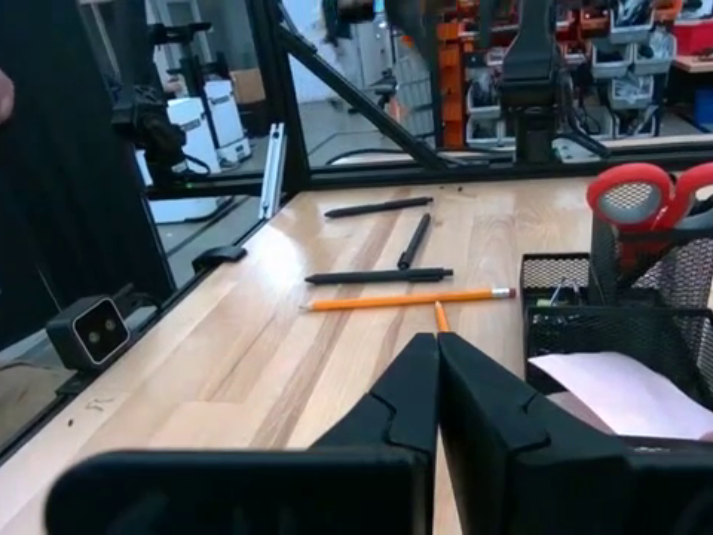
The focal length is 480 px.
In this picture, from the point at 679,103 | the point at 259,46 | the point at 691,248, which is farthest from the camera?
the point at 679,103

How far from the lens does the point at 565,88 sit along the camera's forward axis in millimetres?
611

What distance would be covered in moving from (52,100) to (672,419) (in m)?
2.022

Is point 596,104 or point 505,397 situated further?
point 596,104

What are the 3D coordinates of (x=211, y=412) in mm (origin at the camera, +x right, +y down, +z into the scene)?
(-96, 97, 329)

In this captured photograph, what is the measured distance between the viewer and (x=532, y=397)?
0.231ft

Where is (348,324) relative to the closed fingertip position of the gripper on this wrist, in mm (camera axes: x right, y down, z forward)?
(-23, 28, 288)

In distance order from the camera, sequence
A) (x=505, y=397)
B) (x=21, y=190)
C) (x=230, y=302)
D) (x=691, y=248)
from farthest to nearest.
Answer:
(x=21, y=190)
(x=230, y=302)
(x=691, y=248)
(x=505, y=397)

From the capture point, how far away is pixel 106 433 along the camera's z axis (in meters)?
0.327

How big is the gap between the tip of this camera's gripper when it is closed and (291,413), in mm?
227

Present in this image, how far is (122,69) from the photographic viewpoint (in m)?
0.696

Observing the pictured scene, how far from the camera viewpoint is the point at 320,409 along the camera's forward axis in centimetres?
31.4

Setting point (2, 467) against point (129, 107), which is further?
point (129, 107)

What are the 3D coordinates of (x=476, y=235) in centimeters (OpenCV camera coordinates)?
(12.8, -3.4, 50.8)

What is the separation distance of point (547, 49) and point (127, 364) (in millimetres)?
574

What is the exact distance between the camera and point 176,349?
15.92 inches

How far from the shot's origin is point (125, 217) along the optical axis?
1.899 metres

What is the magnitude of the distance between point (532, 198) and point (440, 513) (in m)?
0.434

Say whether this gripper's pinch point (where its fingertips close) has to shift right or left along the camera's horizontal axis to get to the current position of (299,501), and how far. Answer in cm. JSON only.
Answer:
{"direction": "left", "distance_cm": 2.2}

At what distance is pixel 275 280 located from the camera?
48.7 centimetres

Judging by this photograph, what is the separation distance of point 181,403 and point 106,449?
5.1 cm

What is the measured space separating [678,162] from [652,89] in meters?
1.473

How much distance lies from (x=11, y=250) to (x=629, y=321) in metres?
2.176

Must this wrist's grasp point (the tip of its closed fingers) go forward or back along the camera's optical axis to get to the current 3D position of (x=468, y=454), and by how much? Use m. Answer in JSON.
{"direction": "back", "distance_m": 0.033}

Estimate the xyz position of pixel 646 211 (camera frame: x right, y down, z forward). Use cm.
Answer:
(15.3, -2.9, 24.3)

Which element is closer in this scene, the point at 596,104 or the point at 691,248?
the point at 691,248

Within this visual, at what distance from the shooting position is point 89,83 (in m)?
1.710
